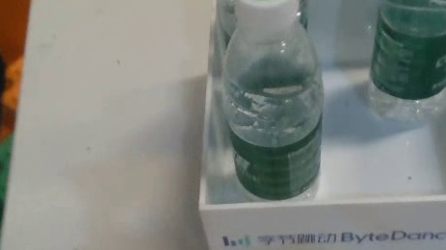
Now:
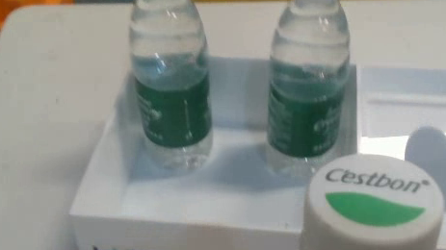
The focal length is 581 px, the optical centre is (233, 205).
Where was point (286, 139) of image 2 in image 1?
[402, 82]
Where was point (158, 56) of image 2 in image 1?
hidden
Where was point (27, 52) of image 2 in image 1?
[70, 10]
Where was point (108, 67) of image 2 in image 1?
[163, 16]
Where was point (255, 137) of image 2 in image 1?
[350, 77]
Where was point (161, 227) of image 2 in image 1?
[301, 211]
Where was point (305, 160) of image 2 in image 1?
[422, 100]
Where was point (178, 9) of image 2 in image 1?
out of view
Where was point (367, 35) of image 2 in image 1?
out of view
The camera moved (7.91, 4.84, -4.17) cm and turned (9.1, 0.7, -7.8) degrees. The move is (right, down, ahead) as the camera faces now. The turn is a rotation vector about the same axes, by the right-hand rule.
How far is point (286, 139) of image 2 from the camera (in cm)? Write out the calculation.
Match in image 1: (402, 82)
Lens distortion: small
With the camera's turn undone = (402, 82) rotated by (-9.1, -0.7, 7.8) degrees = (400, 199)
Parallax in x = 400 - 286 = 114 px
Pixels from centre = 400 - 233 = 167 px
Depth = (focal length · move right - pixels from centre · move ahead) / parallax = (581 · 7.91 - 167 · (-4.17)) / 114 = (4595.71 - (-696.39)) / 114 = 5292.1 / 114 = 46.4 cm
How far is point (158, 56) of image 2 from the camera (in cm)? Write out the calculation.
Match in image 1: hidden, so can't triangulate
Depth by eye ≈ 43.1 cm
